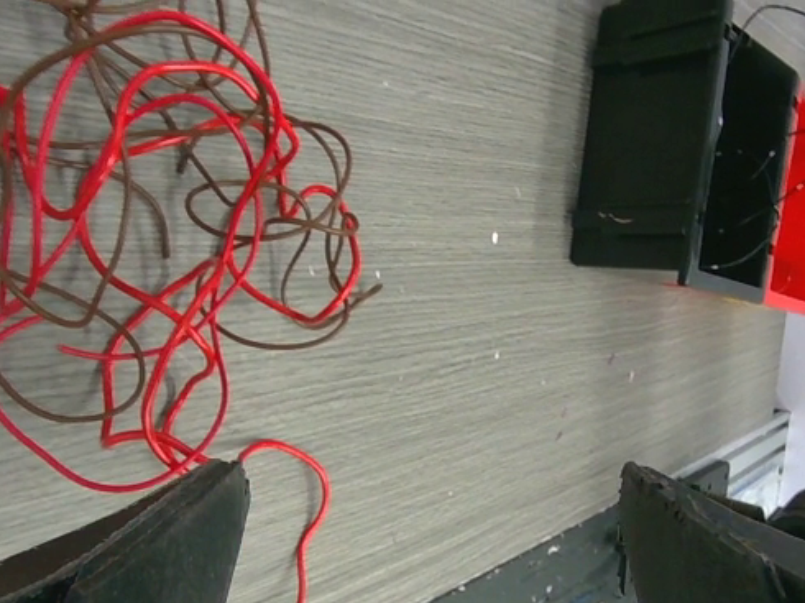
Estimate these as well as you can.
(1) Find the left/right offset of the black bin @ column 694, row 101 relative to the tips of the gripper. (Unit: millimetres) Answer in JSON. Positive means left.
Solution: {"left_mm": -131}
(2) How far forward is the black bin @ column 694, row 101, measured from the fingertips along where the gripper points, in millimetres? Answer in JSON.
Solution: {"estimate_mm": 239}
